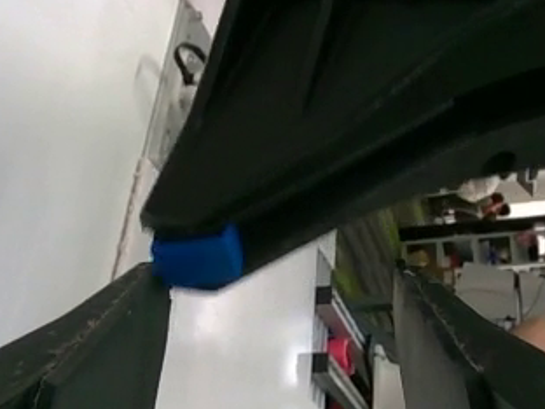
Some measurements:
Please compare the spot at 332,149 and the spot at 102,76 and say which is nearer to the camera.
the spot at 332,149
Of the spot at 56,371 and the small blue plastic brick @ 200,257, which lies nearer to the camera?
the spot at 56,371
Who is nearer to the camera, the spot at 9,215 or the spot at 446,126?
the spot at 446,126
Is the spot at 296,133 out past 10 inches from the camera? Reply YES or NO.
NO
What's the distance from my viewpoint to the spot at 245,271? Give it in inches.
about 5.7 inches
